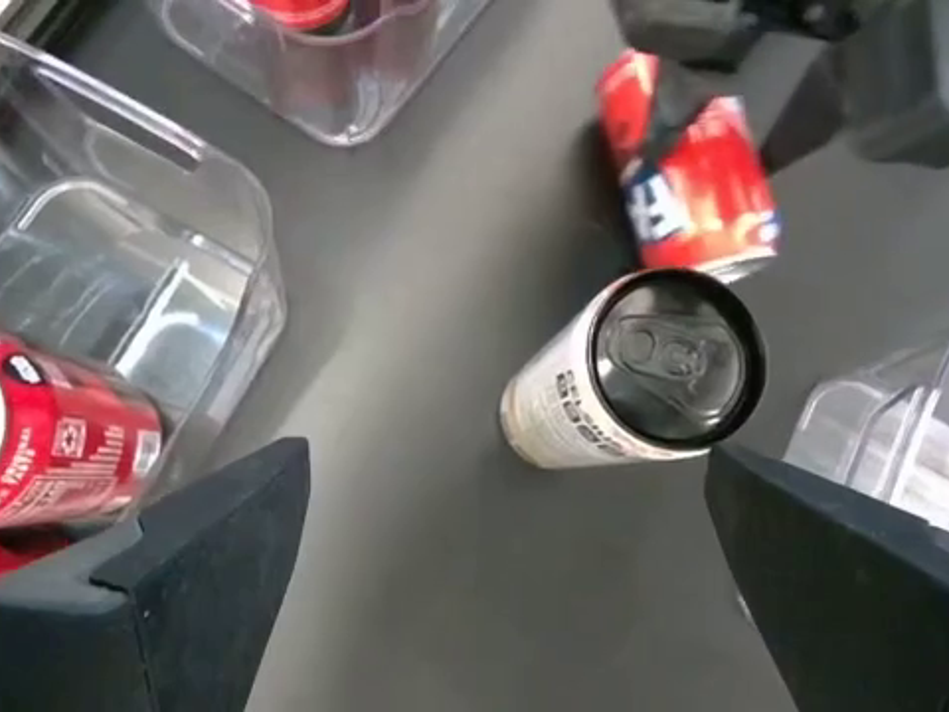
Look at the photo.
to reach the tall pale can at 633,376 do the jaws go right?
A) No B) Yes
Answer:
B
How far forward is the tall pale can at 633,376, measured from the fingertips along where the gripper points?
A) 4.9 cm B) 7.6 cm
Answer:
B
